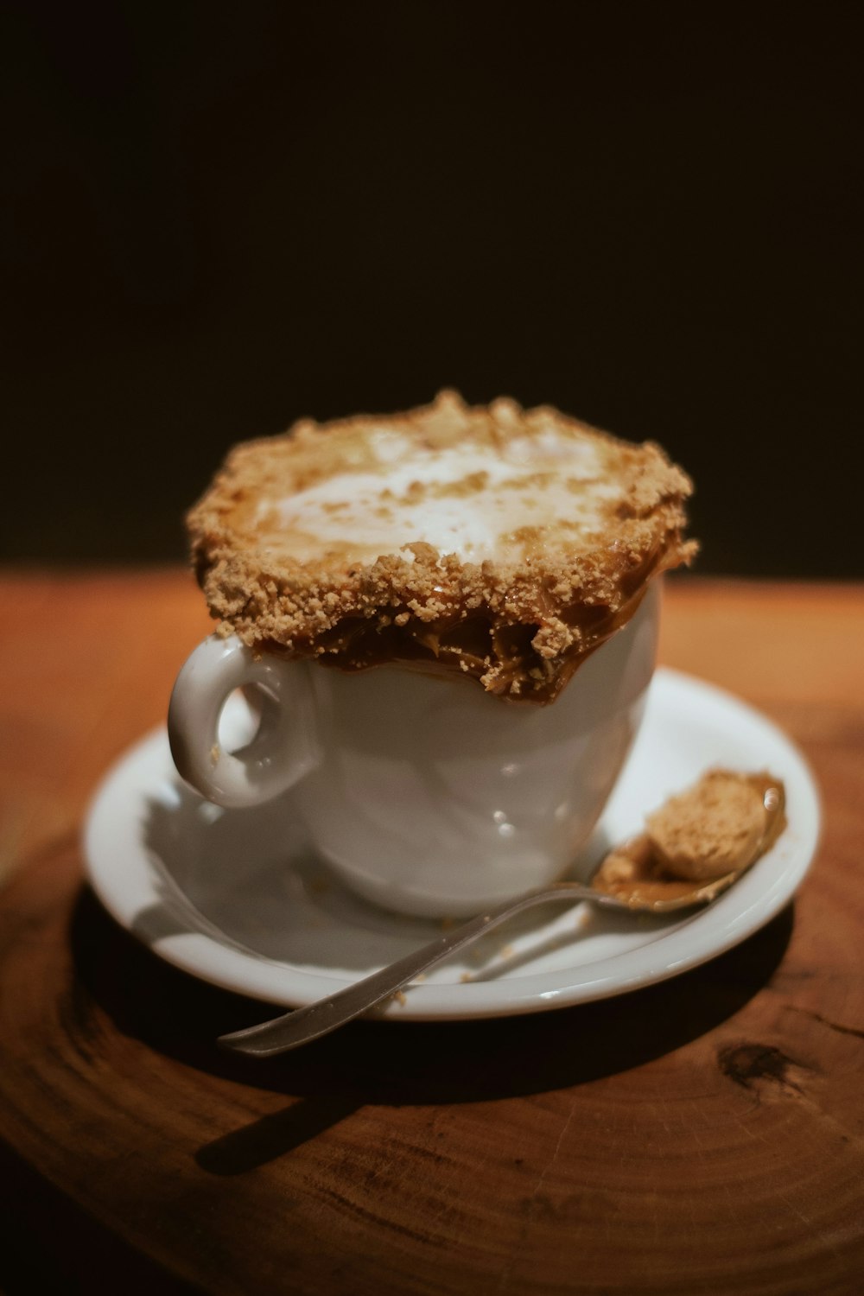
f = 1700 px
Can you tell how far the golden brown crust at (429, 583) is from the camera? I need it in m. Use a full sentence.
The golden brown crust at (429, 583) is at a depth of 0.300 m.
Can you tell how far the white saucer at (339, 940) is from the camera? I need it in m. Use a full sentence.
The white saucer at (339, 940) is at a depth of 0.343 m.
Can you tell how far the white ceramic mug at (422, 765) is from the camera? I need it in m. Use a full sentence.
The white ceramic mug at (422, 765) is at a depth of 0.319 m.
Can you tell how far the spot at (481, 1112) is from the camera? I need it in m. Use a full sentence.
The spot at (481, 1112) is at a depth of 0.302 m.
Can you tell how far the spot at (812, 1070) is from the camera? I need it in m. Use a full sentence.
The spot at (812, 1070) is at a depth of 0.310 m.
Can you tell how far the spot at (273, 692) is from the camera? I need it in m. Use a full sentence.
The spot at (273, 692) is at a depth of 0.320 m.
